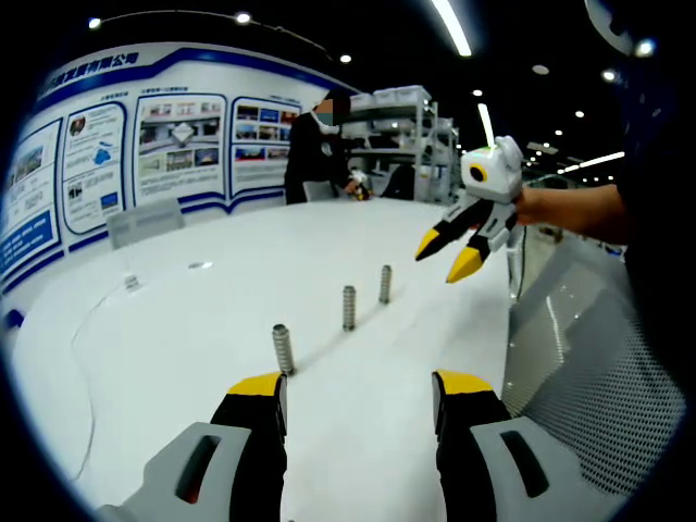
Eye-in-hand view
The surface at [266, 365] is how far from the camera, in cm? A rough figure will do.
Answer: 21 centimeters
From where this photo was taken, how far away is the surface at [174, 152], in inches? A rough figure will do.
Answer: 54 inches
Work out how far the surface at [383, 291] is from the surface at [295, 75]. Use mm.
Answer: 2920 millimeters
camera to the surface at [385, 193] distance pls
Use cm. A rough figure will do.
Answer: 238 centimeters
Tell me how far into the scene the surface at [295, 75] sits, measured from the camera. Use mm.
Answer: 1970 millimeters
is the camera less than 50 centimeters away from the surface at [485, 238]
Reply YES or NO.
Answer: YES
